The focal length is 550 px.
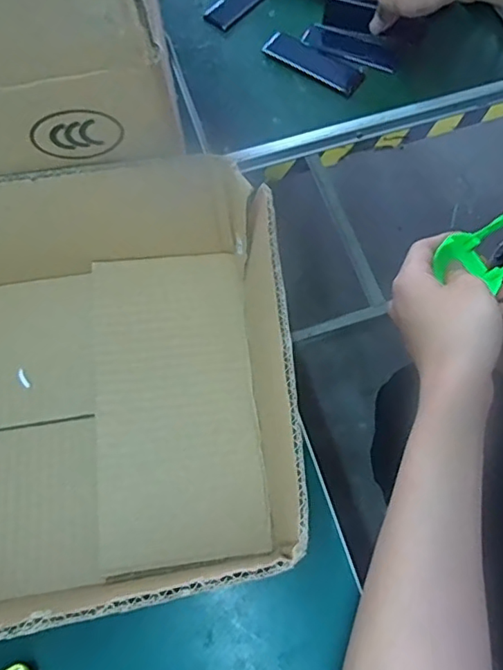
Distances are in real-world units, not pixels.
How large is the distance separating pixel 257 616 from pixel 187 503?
75mm

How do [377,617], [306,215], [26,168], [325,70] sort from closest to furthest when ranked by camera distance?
1. [377,617]
2. [26,168]
3. [325,70]
4. [306,215]

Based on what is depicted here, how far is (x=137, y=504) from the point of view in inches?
12.57

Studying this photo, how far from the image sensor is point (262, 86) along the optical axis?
492 mm

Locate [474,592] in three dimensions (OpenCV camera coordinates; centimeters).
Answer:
(11.7, 13.4, 27.9)

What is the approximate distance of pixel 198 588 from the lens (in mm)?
232

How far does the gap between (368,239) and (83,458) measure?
39.60 inches

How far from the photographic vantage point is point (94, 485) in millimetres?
328

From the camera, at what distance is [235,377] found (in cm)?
35.2

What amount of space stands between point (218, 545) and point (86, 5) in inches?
10.78

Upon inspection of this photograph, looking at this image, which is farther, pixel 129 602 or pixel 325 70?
pixel 325 70

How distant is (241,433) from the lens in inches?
13.41

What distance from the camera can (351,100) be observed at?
18.88 inches

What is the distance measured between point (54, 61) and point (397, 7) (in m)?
0.296

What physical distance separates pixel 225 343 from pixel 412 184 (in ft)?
3.665

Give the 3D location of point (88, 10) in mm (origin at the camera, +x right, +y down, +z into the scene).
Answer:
(-67, -133, 227)

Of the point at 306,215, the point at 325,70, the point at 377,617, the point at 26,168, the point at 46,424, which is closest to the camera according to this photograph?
the point at 377,617

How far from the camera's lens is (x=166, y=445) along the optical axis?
1.097 feet

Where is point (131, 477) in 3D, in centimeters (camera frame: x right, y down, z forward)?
(-7.0, 8.4, 32.5)

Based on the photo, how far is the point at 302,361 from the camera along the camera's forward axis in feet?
3.868

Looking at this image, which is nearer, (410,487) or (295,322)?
(410,487)

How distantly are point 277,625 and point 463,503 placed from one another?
0.410 ft

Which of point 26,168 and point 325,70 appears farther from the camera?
point 325,70
